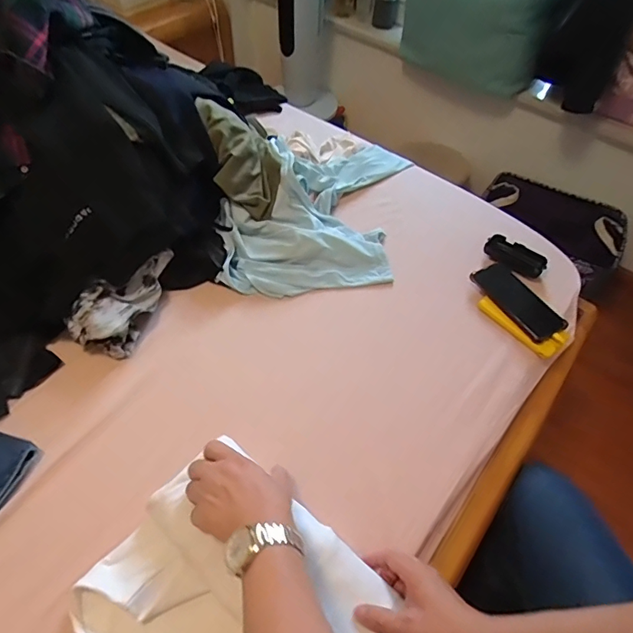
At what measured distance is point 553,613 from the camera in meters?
0.41

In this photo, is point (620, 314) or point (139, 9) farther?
point (139, 9)

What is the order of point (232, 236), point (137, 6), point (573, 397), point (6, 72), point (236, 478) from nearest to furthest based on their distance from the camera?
1. point (236, 478)
2. point (6, 72)
3. point (232, 236)
4. point (573, 397)
5. point (137, 6)

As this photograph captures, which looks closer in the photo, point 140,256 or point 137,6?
point 140,256

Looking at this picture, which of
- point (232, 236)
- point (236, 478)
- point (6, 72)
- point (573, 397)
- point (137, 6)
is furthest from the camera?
point (137, 6)

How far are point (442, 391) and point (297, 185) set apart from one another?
44.4 centimetres

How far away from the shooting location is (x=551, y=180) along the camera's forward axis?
1.44 metres

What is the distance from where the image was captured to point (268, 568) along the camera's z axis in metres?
0.39

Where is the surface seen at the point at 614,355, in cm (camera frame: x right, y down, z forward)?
(82.9, 10.8, 124.3)

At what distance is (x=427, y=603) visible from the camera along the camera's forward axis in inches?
17.58

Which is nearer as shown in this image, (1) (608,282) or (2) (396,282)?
(2) (396,282)

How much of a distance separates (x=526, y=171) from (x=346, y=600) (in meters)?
1.44

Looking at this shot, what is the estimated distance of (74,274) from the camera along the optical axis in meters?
0.68

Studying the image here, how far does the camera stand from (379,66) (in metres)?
1.56

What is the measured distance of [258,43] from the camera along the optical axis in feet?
5.77

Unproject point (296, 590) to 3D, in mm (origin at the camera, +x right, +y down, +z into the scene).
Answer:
(-17, 234, 384)

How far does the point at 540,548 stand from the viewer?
0.60m

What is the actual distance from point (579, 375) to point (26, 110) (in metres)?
1.34

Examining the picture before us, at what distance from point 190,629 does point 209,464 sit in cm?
17.0

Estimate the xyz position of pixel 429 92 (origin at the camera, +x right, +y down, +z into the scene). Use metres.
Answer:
(0.378, -0.749, 1.500)

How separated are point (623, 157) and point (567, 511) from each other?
109.0 centimetres

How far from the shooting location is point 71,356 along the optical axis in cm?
68.8

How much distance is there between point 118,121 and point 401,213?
50.9 centimetres
